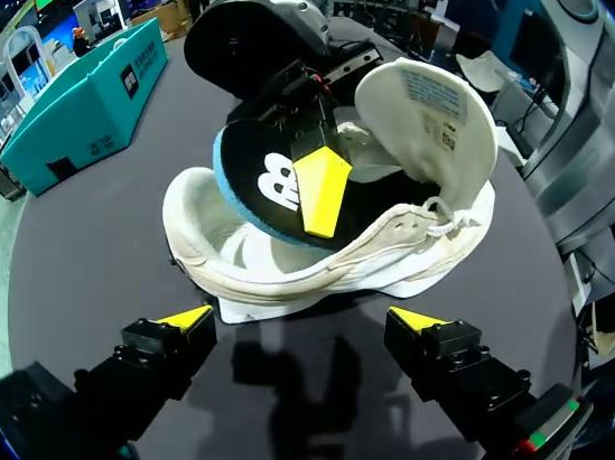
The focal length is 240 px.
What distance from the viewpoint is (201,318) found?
0.092 metres

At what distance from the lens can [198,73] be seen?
121mm

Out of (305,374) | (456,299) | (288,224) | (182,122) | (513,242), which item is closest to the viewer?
(288,224)

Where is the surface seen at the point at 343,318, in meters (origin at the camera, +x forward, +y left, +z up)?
(0.187, -0.030, -0.074)

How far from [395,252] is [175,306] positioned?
188 mm

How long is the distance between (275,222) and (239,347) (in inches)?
5.22

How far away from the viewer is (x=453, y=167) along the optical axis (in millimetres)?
102

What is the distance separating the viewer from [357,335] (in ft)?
0.591

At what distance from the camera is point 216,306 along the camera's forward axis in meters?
0.186

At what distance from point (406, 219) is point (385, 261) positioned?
2.9 centimetres

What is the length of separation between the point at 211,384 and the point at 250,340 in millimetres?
55

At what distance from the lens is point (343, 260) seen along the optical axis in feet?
0.362

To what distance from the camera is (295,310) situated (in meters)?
0.185

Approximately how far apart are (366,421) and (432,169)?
19.8cm

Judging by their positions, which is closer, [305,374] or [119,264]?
[305,374]

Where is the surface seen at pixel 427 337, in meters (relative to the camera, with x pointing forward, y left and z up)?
(0.065, -0.039, -0.036)

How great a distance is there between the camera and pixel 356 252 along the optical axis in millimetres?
109

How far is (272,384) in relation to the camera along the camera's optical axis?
160 mm

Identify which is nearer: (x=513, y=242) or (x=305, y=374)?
(x=305, y=374)

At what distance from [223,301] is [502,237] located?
12.49 inches

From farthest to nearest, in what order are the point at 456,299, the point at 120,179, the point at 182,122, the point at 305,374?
the point at 182,122 → the point at 120,179 → the point at 456,299 → the point at 305,374

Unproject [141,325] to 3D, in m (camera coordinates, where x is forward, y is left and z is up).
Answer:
(0.064, 0.059, -0.034)
